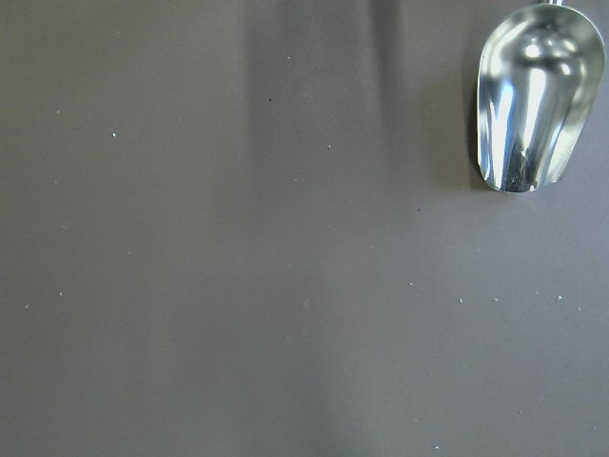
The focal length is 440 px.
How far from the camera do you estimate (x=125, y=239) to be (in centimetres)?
39.7

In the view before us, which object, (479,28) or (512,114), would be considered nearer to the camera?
(512,114)

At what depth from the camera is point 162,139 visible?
1.332 feet

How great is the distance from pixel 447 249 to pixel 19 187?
39.4cm

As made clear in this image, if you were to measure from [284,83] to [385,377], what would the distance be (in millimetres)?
274

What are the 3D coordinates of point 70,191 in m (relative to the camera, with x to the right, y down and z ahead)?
(-0.217, -0.033, 0.406)

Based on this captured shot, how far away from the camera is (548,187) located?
1.236 feet

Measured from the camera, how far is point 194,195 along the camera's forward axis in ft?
1.303

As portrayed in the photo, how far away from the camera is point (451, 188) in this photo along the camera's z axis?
38.2 centimetres

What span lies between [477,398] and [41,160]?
17.36 inches

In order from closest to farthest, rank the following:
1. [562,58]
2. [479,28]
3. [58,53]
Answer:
[562,58] → [479,28] → [58,53]

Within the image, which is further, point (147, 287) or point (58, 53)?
point (58, 53)

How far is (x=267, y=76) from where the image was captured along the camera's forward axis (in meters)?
0.406

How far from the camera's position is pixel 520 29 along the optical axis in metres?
0.361

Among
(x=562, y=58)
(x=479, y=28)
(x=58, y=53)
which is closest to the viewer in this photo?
(x=562, y=58)

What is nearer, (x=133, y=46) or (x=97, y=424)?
(x=97, y=424)

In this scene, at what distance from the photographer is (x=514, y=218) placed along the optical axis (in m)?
0.375

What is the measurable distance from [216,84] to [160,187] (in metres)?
0.109

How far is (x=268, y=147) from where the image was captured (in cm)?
39.8

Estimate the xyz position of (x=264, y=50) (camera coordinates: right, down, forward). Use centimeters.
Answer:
(-3.9, -16.4, 41.0)

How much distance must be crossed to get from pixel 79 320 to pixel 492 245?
36.6cm

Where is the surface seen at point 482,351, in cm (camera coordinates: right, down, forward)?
(14.7, 10.3, 36.4)

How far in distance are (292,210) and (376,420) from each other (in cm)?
18.9
